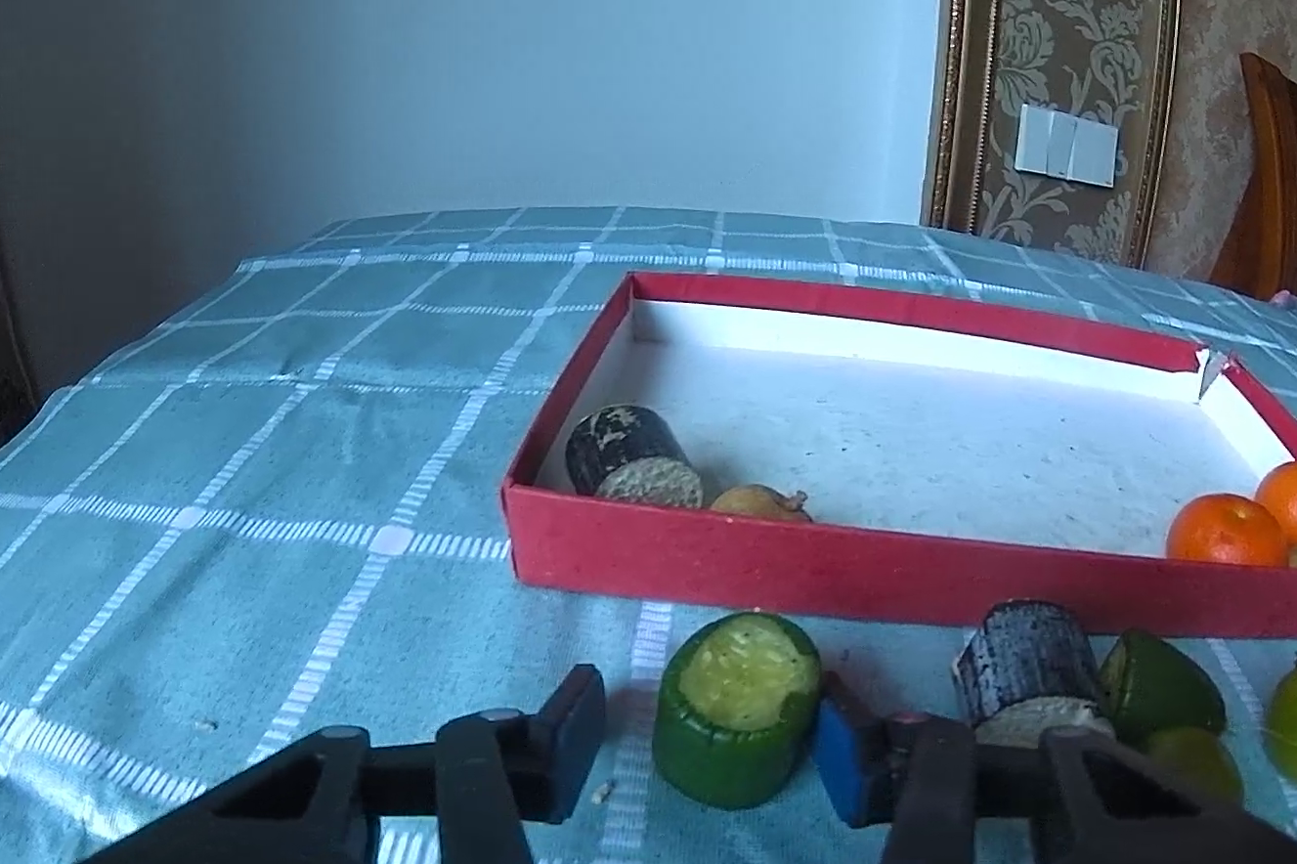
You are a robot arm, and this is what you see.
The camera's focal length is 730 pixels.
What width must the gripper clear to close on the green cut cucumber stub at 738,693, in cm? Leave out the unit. 3.1
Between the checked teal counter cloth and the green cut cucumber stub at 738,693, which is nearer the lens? green cut cucumber stub
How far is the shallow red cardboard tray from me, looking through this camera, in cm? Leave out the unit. 18.6
